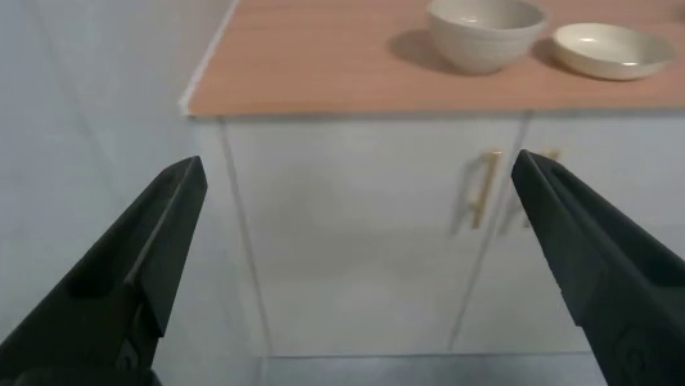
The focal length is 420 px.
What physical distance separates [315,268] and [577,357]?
29.49 inches

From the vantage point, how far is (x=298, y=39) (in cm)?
63.1

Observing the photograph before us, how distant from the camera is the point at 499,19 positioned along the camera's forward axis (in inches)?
23.03

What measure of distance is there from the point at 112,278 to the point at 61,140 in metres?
0.24

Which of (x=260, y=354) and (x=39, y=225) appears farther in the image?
(x=260, y=354)

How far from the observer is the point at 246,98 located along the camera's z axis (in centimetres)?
48.5

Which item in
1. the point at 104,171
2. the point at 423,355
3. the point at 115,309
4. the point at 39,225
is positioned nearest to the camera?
the point at 115,309

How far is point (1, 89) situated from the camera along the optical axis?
21.9cm

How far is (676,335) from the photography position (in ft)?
0.23

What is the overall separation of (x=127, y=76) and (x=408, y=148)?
345 millimetres

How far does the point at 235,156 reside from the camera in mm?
553

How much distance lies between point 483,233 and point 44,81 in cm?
61.9

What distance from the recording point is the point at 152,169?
39.2 cm

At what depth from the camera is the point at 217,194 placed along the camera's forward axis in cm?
59.3

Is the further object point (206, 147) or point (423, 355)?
point (423, 355)

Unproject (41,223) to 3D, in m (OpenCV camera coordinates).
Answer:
(-0.186, 0.019, 0.252)

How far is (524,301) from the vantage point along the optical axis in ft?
2.78

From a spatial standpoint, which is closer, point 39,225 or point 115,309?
point 115,309

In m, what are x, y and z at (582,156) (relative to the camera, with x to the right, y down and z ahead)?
(0.331, -0.051, 0.582)

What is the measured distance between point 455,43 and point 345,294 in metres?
0.49

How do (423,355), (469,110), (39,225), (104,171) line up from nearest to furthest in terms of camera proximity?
(39,225) → (104,171) → (469,110) → (423,355)

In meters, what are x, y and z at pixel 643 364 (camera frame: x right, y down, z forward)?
(0.054, 0.031, 0.077)

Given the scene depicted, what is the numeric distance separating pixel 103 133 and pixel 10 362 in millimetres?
291
